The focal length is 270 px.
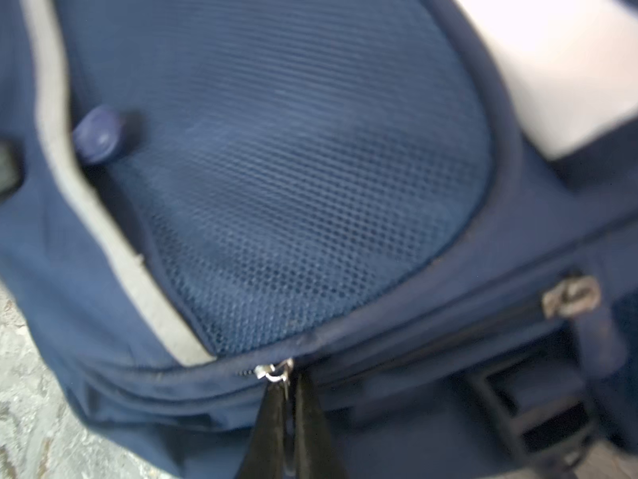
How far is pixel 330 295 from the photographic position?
0.079m

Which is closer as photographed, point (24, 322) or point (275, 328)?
point (275, 328)

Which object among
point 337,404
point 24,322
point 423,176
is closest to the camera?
point 423,176

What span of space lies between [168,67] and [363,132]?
63 mm

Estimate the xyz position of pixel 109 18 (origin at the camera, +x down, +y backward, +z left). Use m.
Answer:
(-0.070, -0.080, 0.070)

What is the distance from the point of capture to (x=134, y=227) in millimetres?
78

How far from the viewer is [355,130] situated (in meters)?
0.069

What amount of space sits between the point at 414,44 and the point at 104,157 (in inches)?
3.69

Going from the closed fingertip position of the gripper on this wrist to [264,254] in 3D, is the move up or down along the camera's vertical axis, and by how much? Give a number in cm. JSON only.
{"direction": "up", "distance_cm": 4.4}

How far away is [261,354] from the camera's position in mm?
80

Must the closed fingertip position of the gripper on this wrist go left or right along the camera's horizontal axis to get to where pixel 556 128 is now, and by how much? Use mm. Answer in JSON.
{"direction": "right", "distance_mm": 71}

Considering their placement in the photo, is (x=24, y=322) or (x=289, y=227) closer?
(x=289, y=227)

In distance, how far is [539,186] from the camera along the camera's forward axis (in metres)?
0.074

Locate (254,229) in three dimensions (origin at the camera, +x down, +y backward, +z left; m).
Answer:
(-0.003, -0.076, 0.019)

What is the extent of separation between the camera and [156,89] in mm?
78

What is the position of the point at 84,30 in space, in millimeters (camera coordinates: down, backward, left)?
(-69, -83, 83)

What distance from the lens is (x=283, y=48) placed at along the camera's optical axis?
0.071 meters

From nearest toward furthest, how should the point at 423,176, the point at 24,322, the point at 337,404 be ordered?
the point at 423,176 → the point at 337,404 → the point at 24,322

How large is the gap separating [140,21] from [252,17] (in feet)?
0.131

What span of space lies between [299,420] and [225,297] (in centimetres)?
3.7

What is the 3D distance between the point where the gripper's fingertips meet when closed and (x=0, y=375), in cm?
25.1

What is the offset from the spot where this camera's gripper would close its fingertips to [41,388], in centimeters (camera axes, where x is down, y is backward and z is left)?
(5.2, -7.7, 18.7)

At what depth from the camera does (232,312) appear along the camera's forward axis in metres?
0.081

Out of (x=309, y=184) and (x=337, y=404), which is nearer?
(x=309, y=184)

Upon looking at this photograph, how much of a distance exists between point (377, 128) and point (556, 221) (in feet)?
0.168

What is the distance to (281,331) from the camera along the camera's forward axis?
8.1cm
